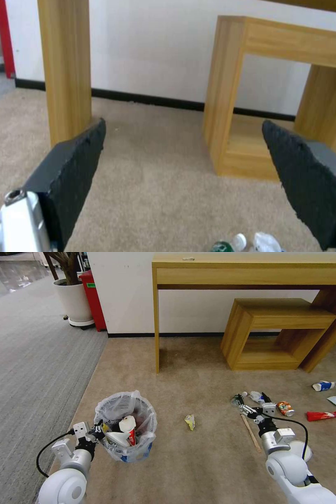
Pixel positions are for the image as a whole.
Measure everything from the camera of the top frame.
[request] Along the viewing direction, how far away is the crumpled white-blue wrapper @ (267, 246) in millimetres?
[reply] 529
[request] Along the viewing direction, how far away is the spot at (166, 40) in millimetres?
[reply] 1262
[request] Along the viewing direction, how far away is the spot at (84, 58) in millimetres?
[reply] 961
